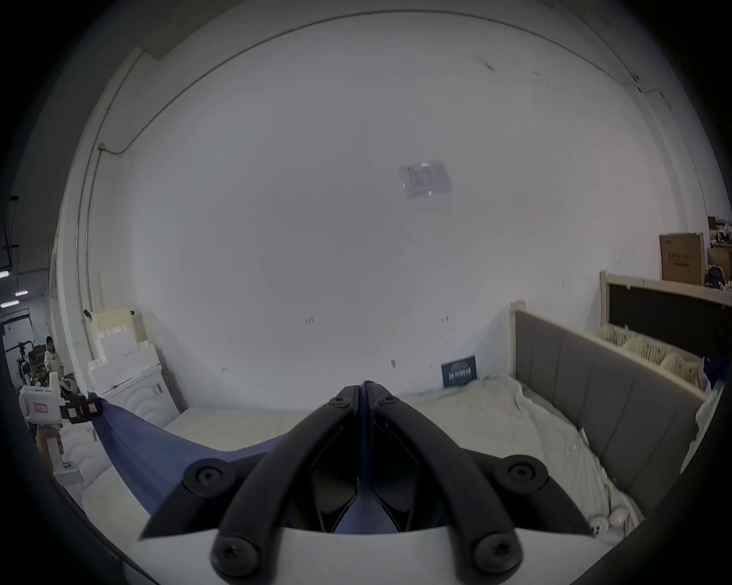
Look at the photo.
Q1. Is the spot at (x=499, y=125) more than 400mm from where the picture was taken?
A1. yes

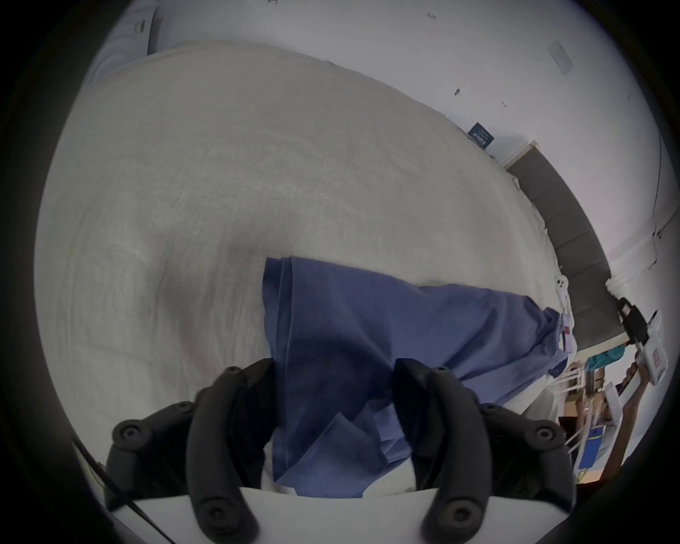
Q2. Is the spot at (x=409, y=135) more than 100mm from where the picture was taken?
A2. yes

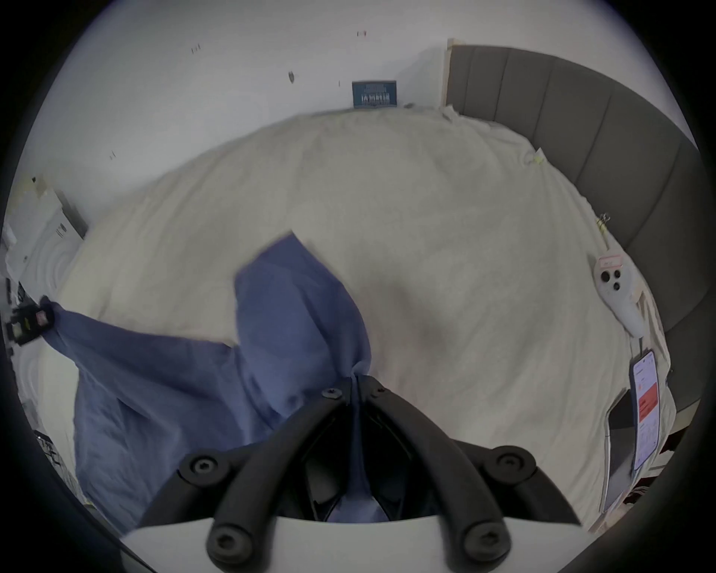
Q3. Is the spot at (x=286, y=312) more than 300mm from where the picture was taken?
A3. no

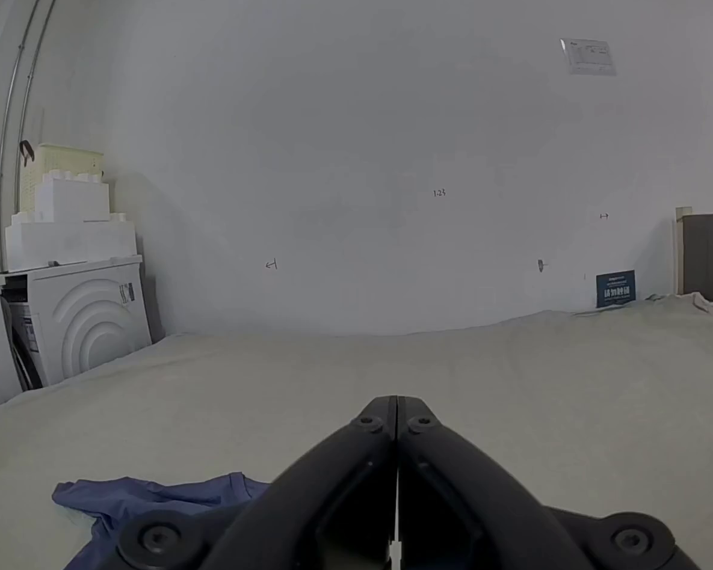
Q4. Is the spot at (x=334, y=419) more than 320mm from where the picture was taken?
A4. yes

